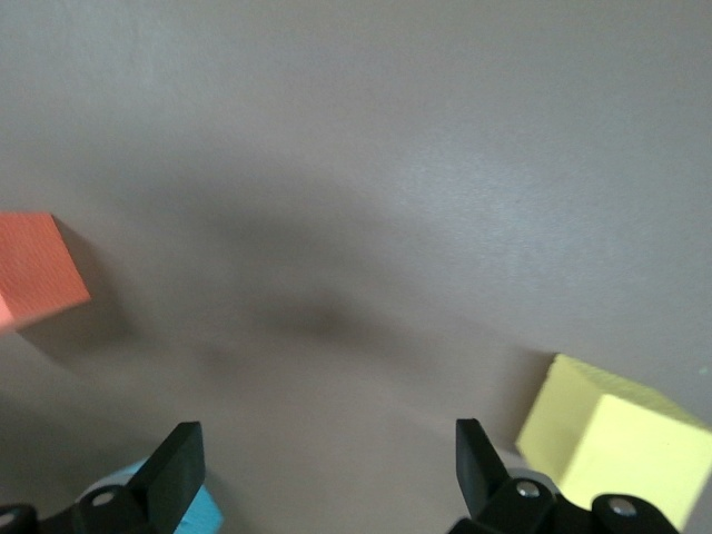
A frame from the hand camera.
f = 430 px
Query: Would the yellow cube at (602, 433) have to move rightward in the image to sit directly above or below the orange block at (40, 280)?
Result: No
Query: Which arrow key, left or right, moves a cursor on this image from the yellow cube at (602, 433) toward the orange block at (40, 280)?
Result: Left
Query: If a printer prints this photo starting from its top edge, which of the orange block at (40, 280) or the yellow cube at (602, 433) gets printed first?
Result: The orange block
